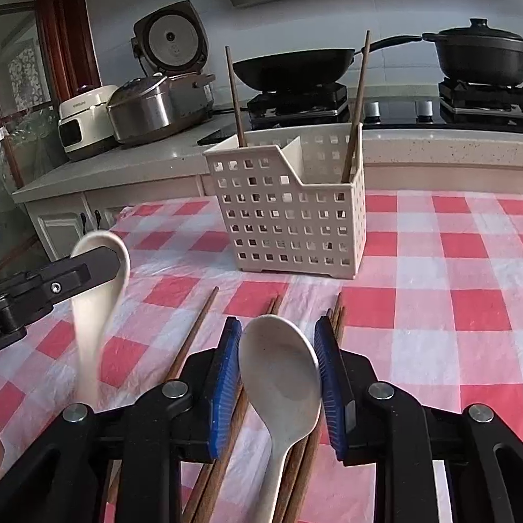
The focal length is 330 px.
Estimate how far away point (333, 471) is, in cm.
17.4
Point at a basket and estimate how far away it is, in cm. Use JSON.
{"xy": [292, 216], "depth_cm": 32.6}
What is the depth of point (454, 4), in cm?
69.7
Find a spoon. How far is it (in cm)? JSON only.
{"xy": [280, 378], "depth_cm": 12.4}
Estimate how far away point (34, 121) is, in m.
1.181
